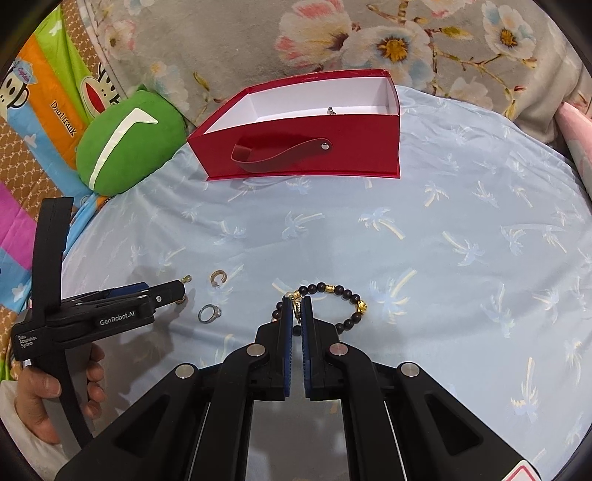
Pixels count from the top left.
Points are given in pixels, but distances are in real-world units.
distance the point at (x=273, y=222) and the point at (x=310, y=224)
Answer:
I get 4.4 cm.
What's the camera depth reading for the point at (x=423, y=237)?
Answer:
That's 21.1 cm.
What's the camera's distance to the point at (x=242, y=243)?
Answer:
Around 25.4 cm.
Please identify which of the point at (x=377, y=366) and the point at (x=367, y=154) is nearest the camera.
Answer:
The point at (x=377, y=366) is the nearer one.
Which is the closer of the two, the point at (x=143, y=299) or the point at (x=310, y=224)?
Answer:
That's the point at (x=143, y=299).
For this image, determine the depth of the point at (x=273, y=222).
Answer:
It's about 26.7 cm away.
